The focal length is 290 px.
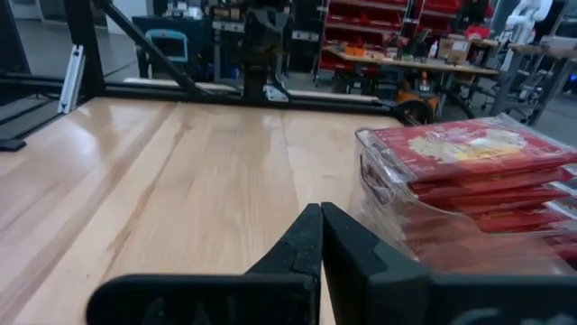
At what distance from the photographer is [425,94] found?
9.624 ft

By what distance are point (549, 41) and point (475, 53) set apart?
0.641m

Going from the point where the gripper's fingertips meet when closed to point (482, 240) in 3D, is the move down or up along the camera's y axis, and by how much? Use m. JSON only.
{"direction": "down", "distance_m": 0.049}

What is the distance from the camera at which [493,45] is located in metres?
3.142

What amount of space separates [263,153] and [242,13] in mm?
221

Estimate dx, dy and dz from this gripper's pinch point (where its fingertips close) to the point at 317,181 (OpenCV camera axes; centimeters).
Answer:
(3.1, 0.8, 32.1)

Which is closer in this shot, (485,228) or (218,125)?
(485,228)

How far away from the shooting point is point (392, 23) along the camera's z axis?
377.9cm

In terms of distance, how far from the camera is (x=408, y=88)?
2990 mm

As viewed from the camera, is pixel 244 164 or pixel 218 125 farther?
pixel 218 125

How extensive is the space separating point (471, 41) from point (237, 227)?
3875 mm

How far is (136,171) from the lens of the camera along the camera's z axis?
1.321 ft

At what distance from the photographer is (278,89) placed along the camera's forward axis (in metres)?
0.723

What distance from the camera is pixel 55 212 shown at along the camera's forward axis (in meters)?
0.315

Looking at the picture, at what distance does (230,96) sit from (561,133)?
4.312 metres

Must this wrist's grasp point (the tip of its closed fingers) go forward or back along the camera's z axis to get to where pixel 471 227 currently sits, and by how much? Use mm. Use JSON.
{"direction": "forward", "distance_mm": 125}

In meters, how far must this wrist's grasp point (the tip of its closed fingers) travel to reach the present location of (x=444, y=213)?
0.150

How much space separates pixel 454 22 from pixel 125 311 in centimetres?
478.5

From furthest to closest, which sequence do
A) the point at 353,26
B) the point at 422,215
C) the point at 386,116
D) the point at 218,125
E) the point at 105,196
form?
1. the point at 353,26
2. the point at 386,116
3. the point at 218,125
4. the point at 105,196
5. the point at 422,215

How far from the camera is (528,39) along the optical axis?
2905 millimetres

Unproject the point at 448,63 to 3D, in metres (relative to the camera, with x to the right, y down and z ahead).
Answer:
(1.709, -1.078, 3.106)

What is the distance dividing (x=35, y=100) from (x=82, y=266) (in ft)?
1.802

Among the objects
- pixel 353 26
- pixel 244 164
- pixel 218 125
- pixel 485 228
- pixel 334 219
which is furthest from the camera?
pixel 353 26

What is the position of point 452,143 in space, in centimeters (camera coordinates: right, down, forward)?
(15.8, -2.0, 28.1)

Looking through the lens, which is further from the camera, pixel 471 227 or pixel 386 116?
pixel 386 116

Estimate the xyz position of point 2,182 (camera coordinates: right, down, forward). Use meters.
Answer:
(-0.348, 0.023, 0.350)

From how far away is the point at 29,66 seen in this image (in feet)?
8.919
